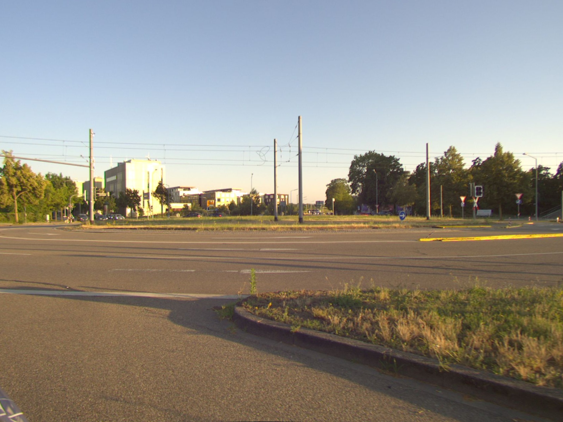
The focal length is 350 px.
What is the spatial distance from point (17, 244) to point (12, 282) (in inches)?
392

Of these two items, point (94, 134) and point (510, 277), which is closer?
point (510, 277)

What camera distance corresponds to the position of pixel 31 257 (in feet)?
35.2

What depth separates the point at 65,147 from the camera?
2853 centimetres

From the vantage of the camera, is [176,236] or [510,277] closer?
[510,277]

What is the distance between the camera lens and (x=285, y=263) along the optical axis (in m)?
9.22

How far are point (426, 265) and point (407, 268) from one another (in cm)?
71

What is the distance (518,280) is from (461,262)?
86.5 inches

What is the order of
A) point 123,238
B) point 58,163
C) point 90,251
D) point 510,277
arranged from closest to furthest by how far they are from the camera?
point 510,277
point 90,251
point 123,238
point 58,163

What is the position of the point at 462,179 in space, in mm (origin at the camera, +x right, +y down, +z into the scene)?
(33210, -5711, 66283)

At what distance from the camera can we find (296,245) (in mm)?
13442

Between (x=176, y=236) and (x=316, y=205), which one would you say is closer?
(x=176, y=236)

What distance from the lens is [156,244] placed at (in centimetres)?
1418

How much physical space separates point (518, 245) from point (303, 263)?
8938 millimetres

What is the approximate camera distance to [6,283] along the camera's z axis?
6967mm

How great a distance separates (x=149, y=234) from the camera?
19.8 metres

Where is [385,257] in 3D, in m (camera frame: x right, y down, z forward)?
(2.99, 1.30, 10.27)

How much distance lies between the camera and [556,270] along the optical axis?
8430mm

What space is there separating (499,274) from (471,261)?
1.66 m

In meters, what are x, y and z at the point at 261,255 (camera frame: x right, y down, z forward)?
(-0.63, 1.33, 10.69)

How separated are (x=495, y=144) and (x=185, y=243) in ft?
210

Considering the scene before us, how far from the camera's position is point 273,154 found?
123 feet

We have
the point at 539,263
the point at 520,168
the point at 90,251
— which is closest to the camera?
the point at 539,263
